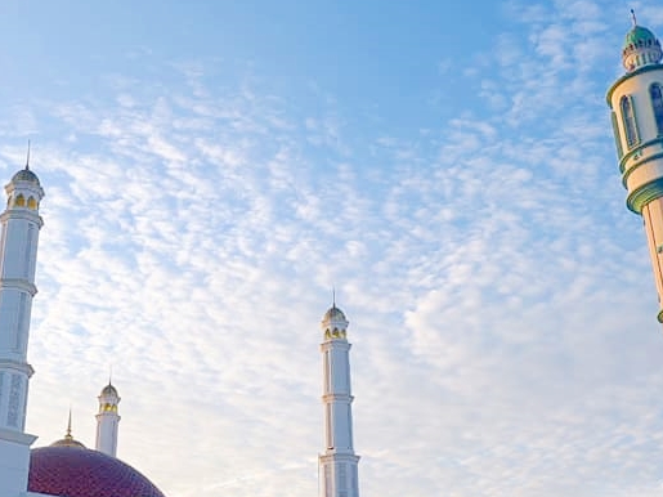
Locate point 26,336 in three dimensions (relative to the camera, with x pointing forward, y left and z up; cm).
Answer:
(5375, 1881, -543)

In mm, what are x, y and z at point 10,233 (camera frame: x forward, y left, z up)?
(56405, 20612, 942)

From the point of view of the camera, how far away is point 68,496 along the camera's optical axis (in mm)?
59876

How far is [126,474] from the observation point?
6616 cm

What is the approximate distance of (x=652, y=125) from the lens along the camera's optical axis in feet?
216

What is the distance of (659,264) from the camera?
6353cm

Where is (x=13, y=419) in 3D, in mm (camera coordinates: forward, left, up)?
(51867, 19051, -10213)

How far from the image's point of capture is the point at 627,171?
66.8 meters

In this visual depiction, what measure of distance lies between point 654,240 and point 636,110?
9628mm

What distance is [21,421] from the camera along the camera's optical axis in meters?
52.2

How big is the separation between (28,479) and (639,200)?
154 feet

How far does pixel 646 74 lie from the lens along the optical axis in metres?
66.9

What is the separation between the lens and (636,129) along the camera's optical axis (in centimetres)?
6670

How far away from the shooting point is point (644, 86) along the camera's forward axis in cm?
6691
